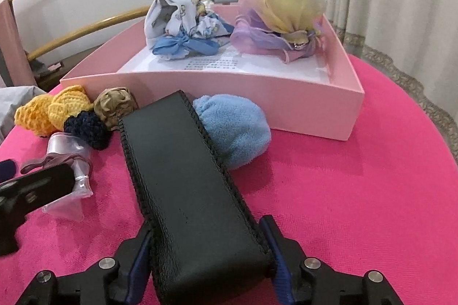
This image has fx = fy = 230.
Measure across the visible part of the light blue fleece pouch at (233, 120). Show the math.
True size ≈ 4.6 cm
Opposite edges: (220, 94), (253, 159)
Size in the image = √((253 - 220)² + (159 - 94)²) = 73 px
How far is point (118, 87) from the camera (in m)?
0.18
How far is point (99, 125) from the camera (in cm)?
16.6
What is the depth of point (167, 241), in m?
0.09
